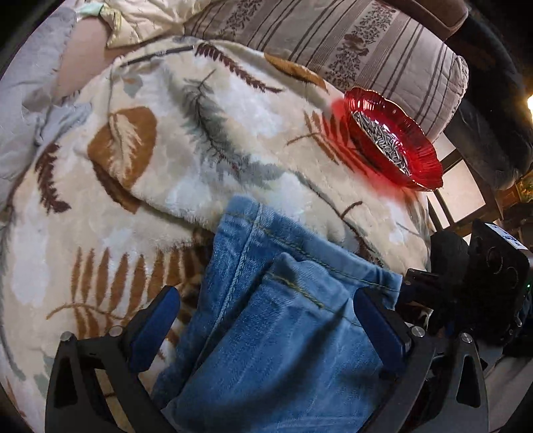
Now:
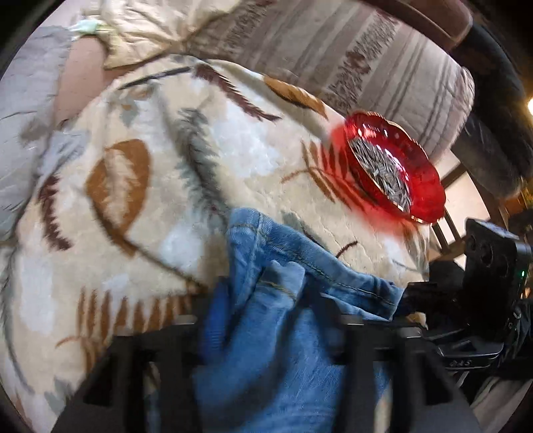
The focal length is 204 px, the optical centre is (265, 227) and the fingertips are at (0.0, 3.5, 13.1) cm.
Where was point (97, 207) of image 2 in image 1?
[101, 166]
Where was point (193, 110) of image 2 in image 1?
[198, 82]
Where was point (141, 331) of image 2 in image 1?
[141, 289]
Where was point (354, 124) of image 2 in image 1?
[353, 99]
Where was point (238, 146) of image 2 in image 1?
[243, 112]
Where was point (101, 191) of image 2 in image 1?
[106, 151]
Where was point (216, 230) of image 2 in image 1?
[225, 173]
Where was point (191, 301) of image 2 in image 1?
[198, 254]
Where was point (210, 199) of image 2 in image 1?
[218, 149]
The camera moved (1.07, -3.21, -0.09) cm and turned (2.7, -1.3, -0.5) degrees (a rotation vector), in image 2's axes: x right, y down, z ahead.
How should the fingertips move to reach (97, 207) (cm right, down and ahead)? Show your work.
Same point in image 1: (101, 166)
Lens distortion: too large to triangulate
Estimated depth ≈ 14.7 cm
Right of the camera ≈ -16.3 cm
Down from the camera ≈ -1.9 cm
From the fingertips = (right, down, depth) - fingertips = (-16.3, -1.9, 14.7) - (0.0, 3.5, 13.1) = (-16.3, -5.4, 1.6) cm
Between the fingers? no
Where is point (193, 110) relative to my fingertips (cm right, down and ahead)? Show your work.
Same point in image 1: (198, 82)
Lens distortion: too large to triangulate
Estimated depth ≈ 20.4 cm
Right of the camera ≈ -8.6 cm
Down from the camera ≈ -14.0 cm
From the fingertips = (right, down, depth) - fingertips = (-8.6, -14.0, 20.4) - (0.0, 3.5, 13.1) = (-8.6, -17.5, 7.3) cm
Between the fingers? no
